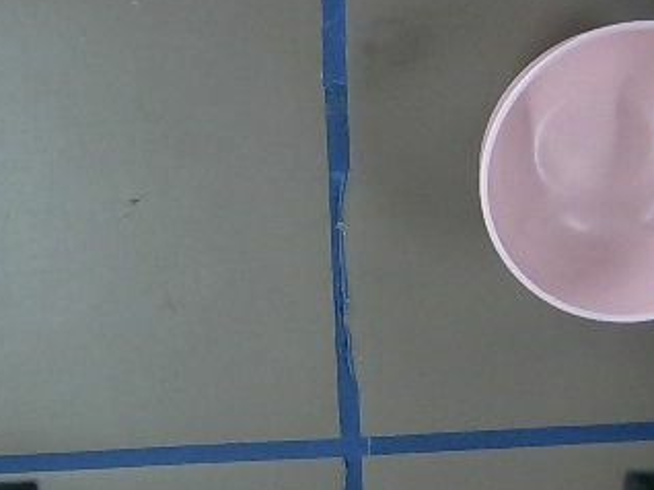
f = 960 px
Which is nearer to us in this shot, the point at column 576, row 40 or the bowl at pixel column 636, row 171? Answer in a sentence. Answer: Between the point at column 576, row 40 and the bowl at pixel column 636, row 171, the one that comes first in depth is the point at column 576, row 40.
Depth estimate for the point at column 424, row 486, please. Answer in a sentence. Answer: The photo places the point at column 424, row 486 at a depth of 475 mm.
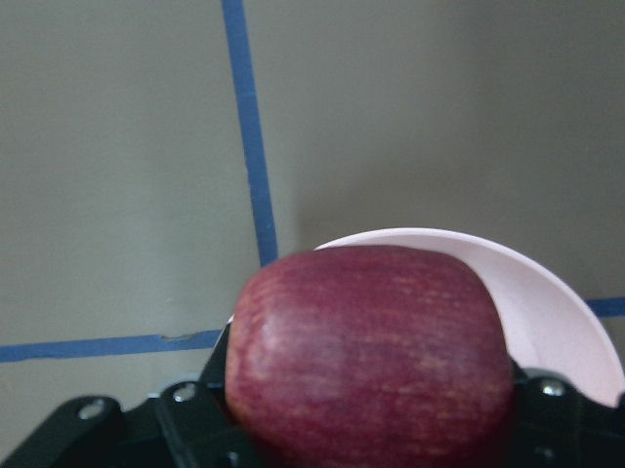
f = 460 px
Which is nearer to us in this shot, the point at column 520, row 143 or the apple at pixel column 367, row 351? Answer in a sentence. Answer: Between the point at column 520, row 143 and the apple at pixel column 367, row 351, the one that comes first in depth is the apple at pixel column 367, row 351.
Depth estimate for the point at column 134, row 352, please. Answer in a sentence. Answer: The photo places the point at column 134, row 352 at a depth of 245 mm.
